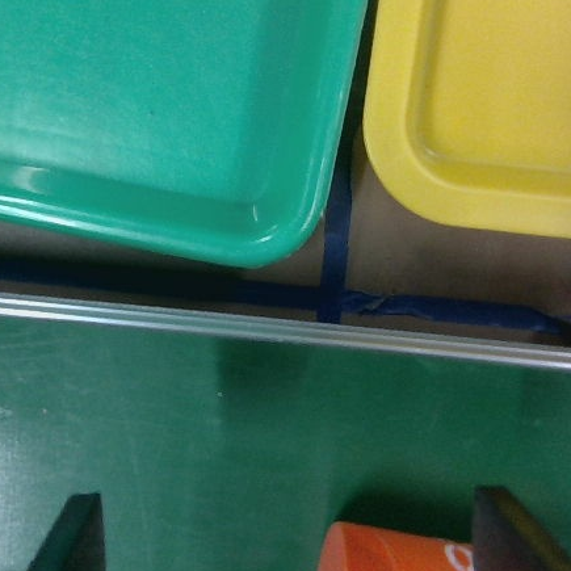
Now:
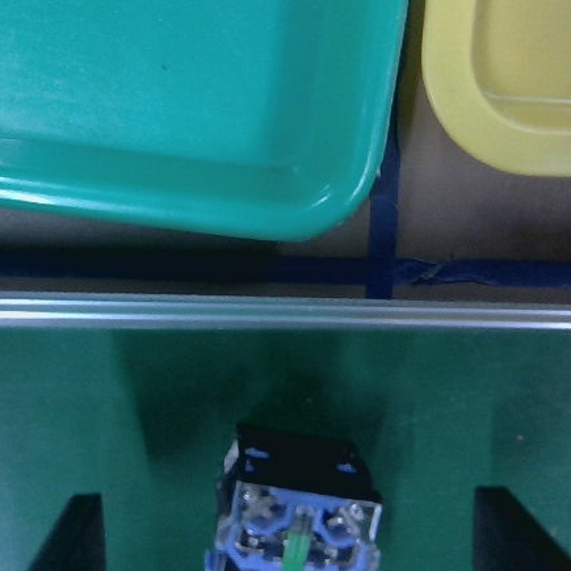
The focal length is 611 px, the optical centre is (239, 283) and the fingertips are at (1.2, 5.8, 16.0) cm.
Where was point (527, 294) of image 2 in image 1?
[460, 329]
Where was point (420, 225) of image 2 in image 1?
[367, 262]
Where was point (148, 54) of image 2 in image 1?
[139, 100]
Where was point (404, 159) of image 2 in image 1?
[356, 204]
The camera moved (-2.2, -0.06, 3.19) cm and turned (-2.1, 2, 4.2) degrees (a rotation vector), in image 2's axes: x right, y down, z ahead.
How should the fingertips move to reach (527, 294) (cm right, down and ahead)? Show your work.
Same point in image 1: (460, 329)
Lens distortion: small
Corrected for the turn = (460, 329) rotated by (2.1, -2, -4.2) degrees = (438, 291)
Shift in x = 438 - 527 = -89 px
Pixels from centre = 438 - 239 = 199 px
Depth = (focal length * move right - pixels from centre * move ahead) / shift = (611 * (-2.2) - 199 * 3.19) / (-89) = (-1344.2 - 634.81) / (-89) = -1979.01 / (-89) = 22.2 cm
Right of the camera = (x - centre x) * depth / focal length = (527 - 239) * 22.2 / 611 = 10.5 cm
Down from the camera = (y - centre y) * depth / focal length = (294 - 283) * 22.2 / 611 = 0.4 cm
Offset = (right, down, depth) - fingertips = (10.5, 0.4, 22.2) - (1.2, 5.8, 16.0) = (9.3, -5.4, 6.2) cm
Between the fingers? no
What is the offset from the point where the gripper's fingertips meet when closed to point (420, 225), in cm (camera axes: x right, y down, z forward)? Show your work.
Same point in image 1: (367, 262)
Lens distortion: small
Corrected for the turn = (367, 262) rotated by (2.1, -2, -4.2) degrees = (342, 231)
Shift in x = 342 - 420 = -78 px
Pixels from centre = 342 - 239 = 103 px
Depth = (focal length * move right - pixels from centre * move ahead) / shift = (611 * (-2.2) - 103 * 3.19) / (-78) = (-1344.2 - 328.57) / (-78) = -1672.77 / (-78) = 21.4 cm
Right of the camera = (x - centre x) * depth / focal length = (420 - 239) * 21.4 / 611 = 6.3 cm
Down from the camera = (y - centre y) * depth / focal length = (225 - 283) * 21.4 / 611 = -2.0 cm
Offset = (right, down, depth) - fingertips = (6.3, -2.0, 21.4) - (1.2, 5.8, 16.0) = (5.1, -7.8, 5.4) cm
Between the fingers? no
